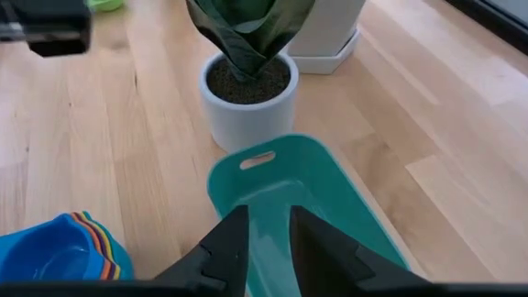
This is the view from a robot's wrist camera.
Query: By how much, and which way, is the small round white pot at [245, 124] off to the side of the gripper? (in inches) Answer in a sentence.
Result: The TCP must translate sideways to align with the small round white pot at [245, 124], by 0.3 in left.
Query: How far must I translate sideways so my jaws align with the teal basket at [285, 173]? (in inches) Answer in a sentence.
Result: The lateral move that lines the hand up with the teal basket at [285, 173] is 1.2 in right.
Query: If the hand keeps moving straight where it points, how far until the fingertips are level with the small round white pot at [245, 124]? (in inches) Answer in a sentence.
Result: The remaining forward travel before the fingers are even with the small round white pot at [245, 124] is 6.7 in.
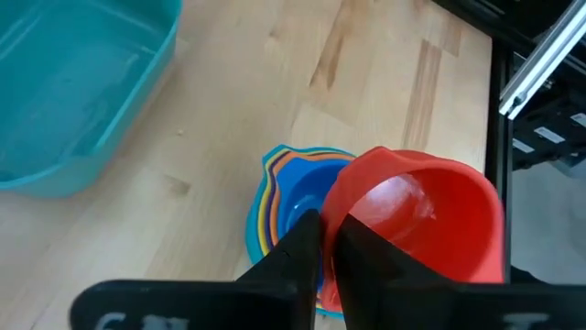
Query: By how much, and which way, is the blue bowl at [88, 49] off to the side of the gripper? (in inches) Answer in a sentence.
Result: The TCP must translate sideways to align with the blue bowl at [88, 49], by 5.8 in left.
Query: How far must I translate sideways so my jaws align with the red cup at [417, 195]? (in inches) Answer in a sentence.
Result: The lateral move that lines the hand up with the red cup at [417, 195] is 1.5 in right.
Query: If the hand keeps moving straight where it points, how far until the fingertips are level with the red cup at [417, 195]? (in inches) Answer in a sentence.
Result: The remaining forward travel before the fingers are even with the red cup at [417, 195] is 0.5 in.
